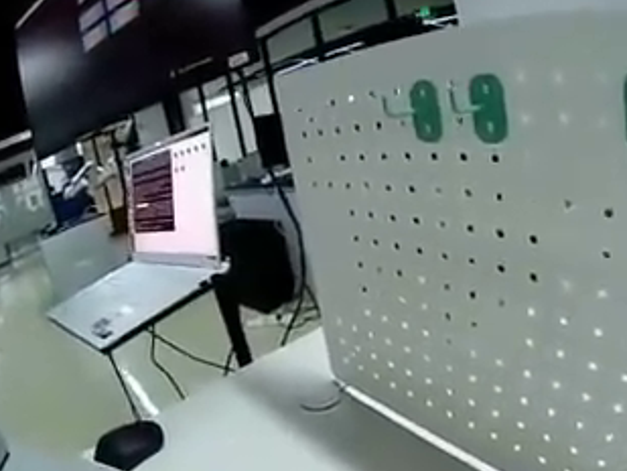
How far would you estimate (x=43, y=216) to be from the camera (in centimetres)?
514.2

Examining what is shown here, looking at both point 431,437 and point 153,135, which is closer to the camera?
point 431,437

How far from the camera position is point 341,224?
16.47 inches

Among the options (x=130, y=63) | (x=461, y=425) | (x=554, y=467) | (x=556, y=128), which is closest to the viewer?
(x=556, y=128)

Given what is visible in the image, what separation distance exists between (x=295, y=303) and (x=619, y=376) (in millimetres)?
2653

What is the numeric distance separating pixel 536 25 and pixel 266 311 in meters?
2.770

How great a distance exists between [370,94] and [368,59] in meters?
0.029

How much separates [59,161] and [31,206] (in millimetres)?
873

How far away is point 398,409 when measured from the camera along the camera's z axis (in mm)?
424

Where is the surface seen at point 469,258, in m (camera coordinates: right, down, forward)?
(0.115, 0.014, 0.302)

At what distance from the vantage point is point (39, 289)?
4.899m

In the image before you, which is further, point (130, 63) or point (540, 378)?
point (130, 63)

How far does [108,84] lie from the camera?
0.651m

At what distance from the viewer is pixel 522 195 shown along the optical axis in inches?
9.93

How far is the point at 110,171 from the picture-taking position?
4318 millimetres

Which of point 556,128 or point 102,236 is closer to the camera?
point 556,128

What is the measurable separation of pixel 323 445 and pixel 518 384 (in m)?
0.227

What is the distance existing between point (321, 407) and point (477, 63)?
1.345ft

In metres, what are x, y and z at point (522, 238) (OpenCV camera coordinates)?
(0.137, -0.003, 0.260)

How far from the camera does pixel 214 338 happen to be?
2.611 m

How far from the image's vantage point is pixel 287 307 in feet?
9.272

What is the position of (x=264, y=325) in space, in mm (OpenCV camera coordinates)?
(-307, 564, 2647)

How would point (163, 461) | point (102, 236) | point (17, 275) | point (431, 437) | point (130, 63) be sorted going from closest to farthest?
point (431, 437), point (163, 461), point (130, 63), point (102, 236), point (17, 275)
